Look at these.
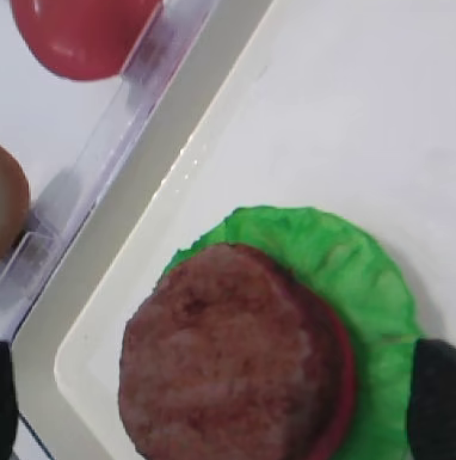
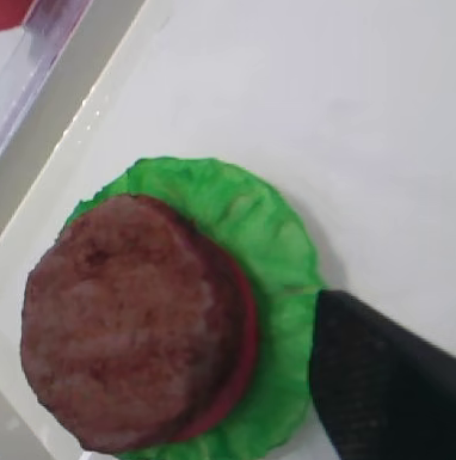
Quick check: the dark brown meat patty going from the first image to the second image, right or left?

Left.

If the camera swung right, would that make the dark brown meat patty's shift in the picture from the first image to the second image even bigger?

Yes.

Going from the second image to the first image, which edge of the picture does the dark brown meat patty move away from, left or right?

Left.

